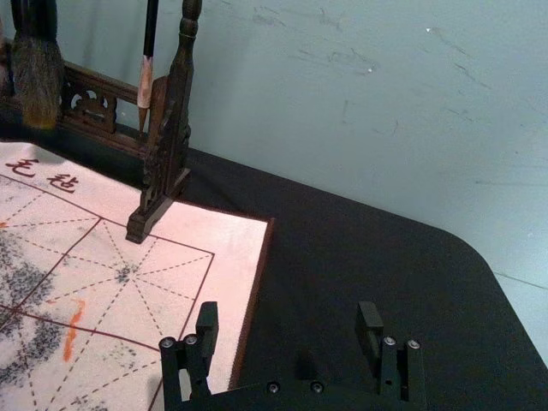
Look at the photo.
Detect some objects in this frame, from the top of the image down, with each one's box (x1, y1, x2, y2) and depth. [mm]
- dark wooden brush stand: [0, 0, 202, 243]; 272 mm
- calligraphy brush: [137, 0, 158, 133]; 244 mm
- calligraphy brush: [11, 0, 64, 129]; 234 mm
- white calligraphy felt mat: [0, 143, 270, 411]; 218 mm

